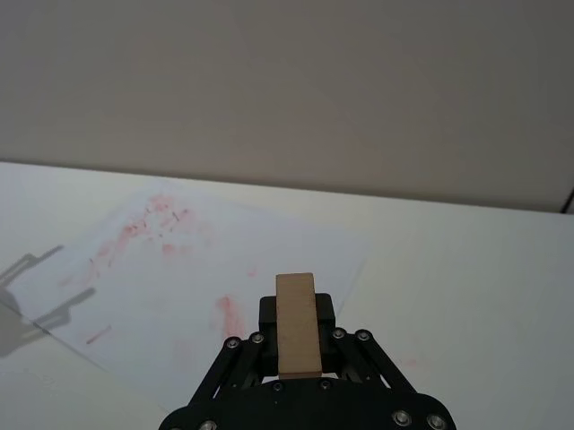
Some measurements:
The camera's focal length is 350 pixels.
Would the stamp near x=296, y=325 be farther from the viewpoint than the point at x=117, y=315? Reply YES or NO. NO
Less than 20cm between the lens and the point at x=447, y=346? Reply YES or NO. NO
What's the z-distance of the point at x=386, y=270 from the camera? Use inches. 12.3in
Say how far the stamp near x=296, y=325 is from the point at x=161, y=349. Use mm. 181mm
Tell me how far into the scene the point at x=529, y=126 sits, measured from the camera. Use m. 0.307m
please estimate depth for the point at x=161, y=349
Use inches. 11.0in
